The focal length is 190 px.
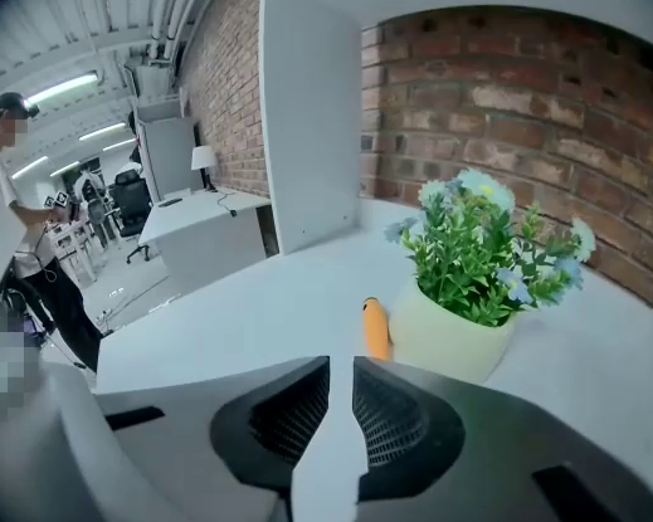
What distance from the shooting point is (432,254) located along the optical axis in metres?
0.152

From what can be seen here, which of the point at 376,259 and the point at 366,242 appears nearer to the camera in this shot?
the point at 376,259

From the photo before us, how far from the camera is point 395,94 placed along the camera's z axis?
0.355 metres

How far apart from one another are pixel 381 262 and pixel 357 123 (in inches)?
12.82

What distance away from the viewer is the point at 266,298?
27.1 centimetres

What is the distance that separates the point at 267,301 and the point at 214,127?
1.717 meters

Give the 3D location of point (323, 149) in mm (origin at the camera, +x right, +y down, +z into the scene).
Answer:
(-7, -224, 351)

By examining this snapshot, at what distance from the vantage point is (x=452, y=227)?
13.5 cm

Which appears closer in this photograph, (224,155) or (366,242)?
(366,242)

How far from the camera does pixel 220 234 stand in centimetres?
79.5

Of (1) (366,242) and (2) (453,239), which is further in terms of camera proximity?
(1) (366,242)

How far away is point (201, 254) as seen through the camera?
2.510ft

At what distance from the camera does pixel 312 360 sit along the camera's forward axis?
10.1 cm

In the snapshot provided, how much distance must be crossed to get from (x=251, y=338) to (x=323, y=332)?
0.289ft

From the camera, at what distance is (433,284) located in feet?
0.493

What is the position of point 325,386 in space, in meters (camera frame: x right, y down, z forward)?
(-0.002, 0.073, 0.097)

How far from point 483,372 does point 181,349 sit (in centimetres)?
33.7

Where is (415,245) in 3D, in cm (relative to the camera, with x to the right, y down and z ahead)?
(8.1, -1.4, 16.2)

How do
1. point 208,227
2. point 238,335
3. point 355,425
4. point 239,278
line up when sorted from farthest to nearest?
point 208,227 > point 239,278 > point 238,335 > point 355,425

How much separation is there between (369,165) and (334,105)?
8.22 inches

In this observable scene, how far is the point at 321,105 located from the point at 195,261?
0.778 meters

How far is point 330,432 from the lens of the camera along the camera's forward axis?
0.125 meters

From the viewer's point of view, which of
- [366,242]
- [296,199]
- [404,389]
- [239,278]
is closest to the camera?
[404,389]
